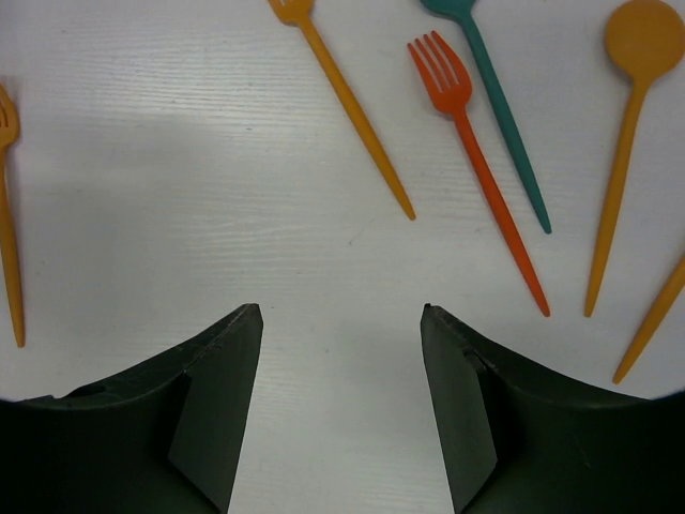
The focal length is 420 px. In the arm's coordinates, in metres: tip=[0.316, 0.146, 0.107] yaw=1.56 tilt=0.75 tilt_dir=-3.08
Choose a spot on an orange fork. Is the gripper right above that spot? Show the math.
Orange fork: at (447, 85)
Spot straight below the gripper: (354, 269)
Offset right in the picture ≈ 0.053 m
Offset up in the picture ≈ 0.104 m
Picture right, in the arm's axes = (cos(yaw), sin(yaw)) = (cos(1.56), sin(1.56)) = (0.011, 1.000)
Picture up, in the arm's axes = (-sin(yaw), cos(yaw)) = (-1.000, 0.011)
Move = offset right × picture right + offset up × picture up = 0.053 × (0.011, 1.000) + 0.104 × (-1.000, 0.011) = (-0.103, 0.054) m
Target = tip + move = (0.316, 0.146) + (-0.103, 0.054) = (0.213, 0.200) m
Length of the move = √((-0.103)² + 0.054²) = 0.116 m
Lined up (within 0.02 m)? 0.116 ≥ 0.02, so no
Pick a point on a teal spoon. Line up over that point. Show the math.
Teal spoon: at (515, 145)
Spot straight below the gripper: (354, 269)
Offset right in the picture ≈ 0.090 m
Offset up in the picture ≈ 0.071 m
Picture right, in the arm's axes = (cos(yaw), sin(yaw)) = (cos(1.56), sin(1.56)) = (0.011, 1.000)
Picture up, in the arm's axes = (-sin(yaw), cos(yaw)) = (-1.000, 0.011)
Move = offset right × picture right + offset up × picture up = 0.090 × (0.011, 1.000) + 0.071 × (-1.000, 0.011) = (-0.070, 0.091) m
Target = tip + move = (0.316, 0.146) + (-0.070, 0.091) = (0.246, 0.237) m
Length of the move = √((-0.070)² + 0.091²) = 0.115 m
Lined up before moving (within 0.02 m)? 0.115 ≥ 0.02, so no
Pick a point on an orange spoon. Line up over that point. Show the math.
Orange spoon: at (645, 29)
Spot straight below the gripper: (354, 269)
Offset right in the picture ≈ 0.155 m
Offset up in the picture ≈ 0.130 m
Picture right, in the arm's axes = (cos(yaw), sin(yaw)) = (cos(1.56), sin(1.56)) = (0.011, 1.000)
Picture up, in the arm's axes = (-sin(yaw), cos(yaw)) = (-1.000, 0.011)
Move = offset right × picture right + offset up × picture up = 0.155 × (0.011, 1.000) + 0.130 × (-1.000, 0.011) = (-0.128, 0.156) m
Target = tip + move = (0.316, 0.146) + (-0.128, 0.156) = (0.188, 0.302) m
Length of the move = √((-0.128)² + 0.156²) = 0.202 m
Lined up before moving (within 0.02 m)? 0.202 ≥ 0.02, so no
